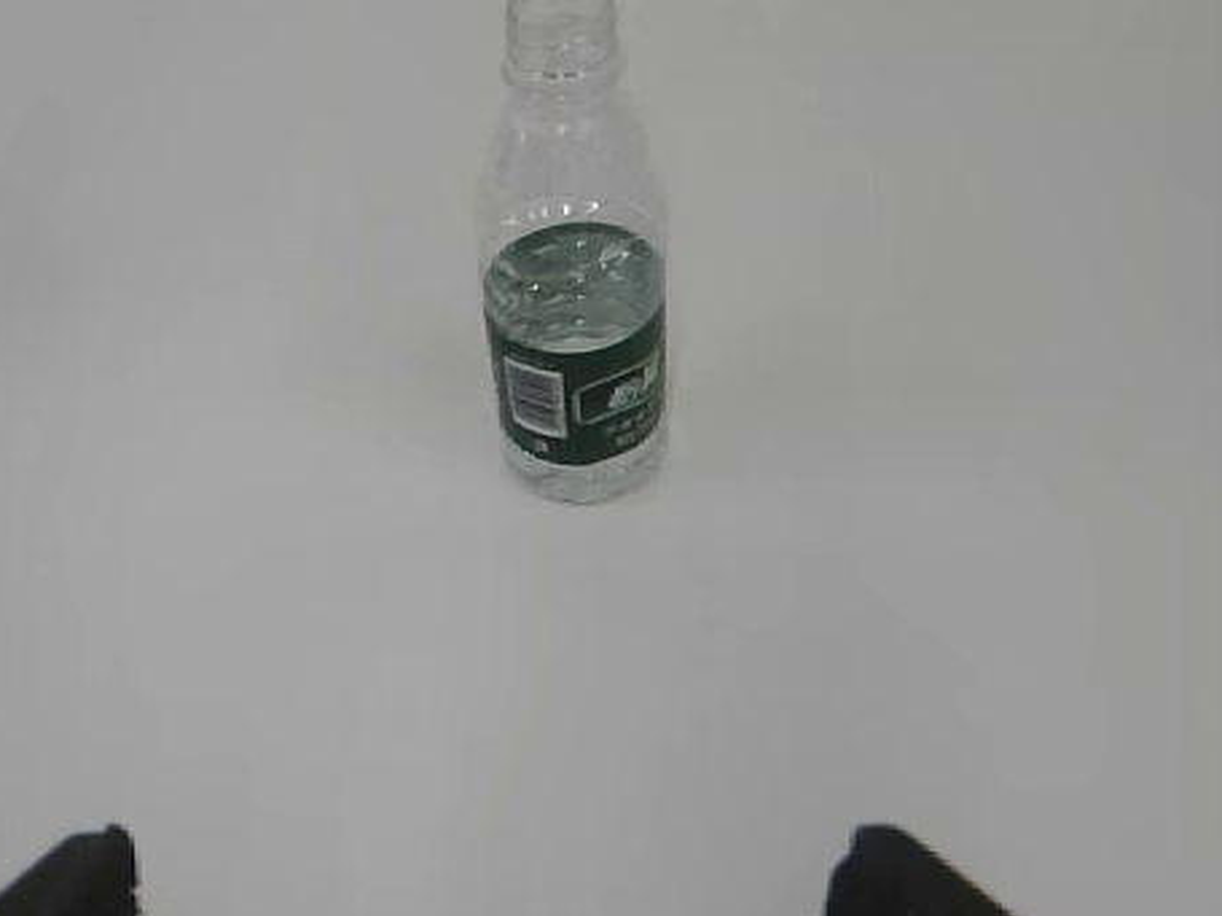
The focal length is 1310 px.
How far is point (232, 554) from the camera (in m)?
0.464
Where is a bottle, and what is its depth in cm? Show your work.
Pixel: (570, 194)
Edge pixels: (482, 251), (664, 251)
Span in pixels = 664 - 482 = 182 px
Actual span ~ 5.5 cm
Depth = focal length * actual span / span in pixels = 1310 * 5.5 / 182 = 39.6 cm
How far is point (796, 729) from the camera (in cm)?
40.5
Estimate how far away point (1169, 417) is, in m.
0.465
